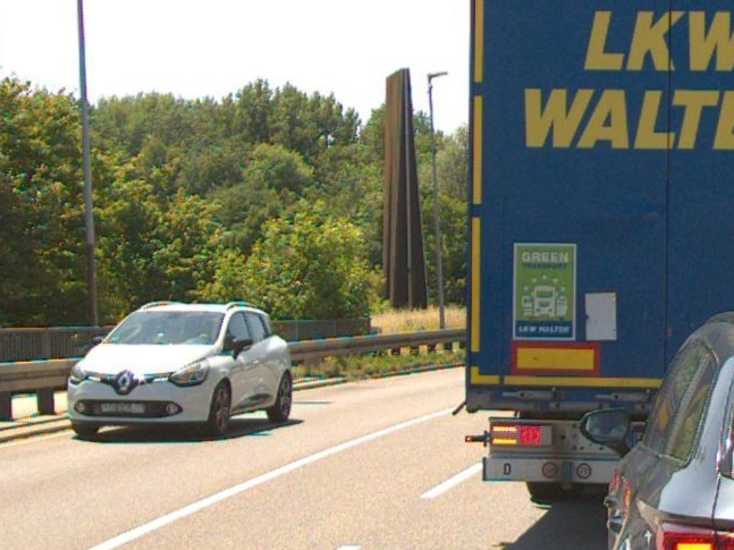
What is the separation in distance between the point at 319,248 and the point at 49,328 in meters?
10.8

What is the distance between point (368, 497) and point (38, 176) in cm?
2070

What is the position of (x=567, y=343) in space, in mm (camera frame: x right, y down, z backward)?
(1270, 410, -11576)

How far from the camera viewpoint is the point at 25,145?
35194 mm

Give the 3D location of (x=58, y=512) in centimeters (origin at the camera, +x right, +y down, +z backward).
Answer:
(-223, 165, -1369)

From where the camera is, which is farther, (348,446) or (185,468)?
(348,446)

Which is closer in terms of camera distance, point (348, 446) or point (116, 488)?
point (116, 488)

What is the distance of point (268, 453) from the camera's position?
61.7 feet

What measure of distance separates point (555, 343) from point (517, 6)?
2.06 meters

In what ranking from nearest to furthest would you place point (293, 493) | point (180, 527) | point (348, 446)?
point (180, 527) → point (293, 493) → point (348, 446)

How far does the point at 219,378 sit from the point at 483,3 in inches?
399

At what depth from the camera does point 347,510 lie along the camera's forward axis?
13.5 metres

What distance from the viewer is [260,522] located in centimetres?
1285

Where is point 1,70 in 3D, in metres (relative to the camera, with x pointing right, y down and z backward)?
(-7.15, -3.84, -37.38)

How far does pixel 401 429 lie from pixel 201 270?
81.7 feet

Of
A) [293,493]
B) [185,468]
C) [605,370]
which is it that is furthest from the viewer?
[185,468]

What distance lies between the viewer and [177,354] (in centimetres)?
2138

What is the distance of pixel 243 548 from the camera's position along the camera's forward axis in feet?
37.4

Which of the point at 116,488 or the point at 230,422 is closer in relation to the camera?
the point at 116,488

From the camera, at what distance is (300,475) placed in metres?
16.3

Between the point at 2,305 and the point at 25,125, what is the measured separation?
3.28 metres

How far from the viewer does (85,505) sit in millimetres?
14207

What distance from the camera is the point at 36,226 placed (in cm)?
3364
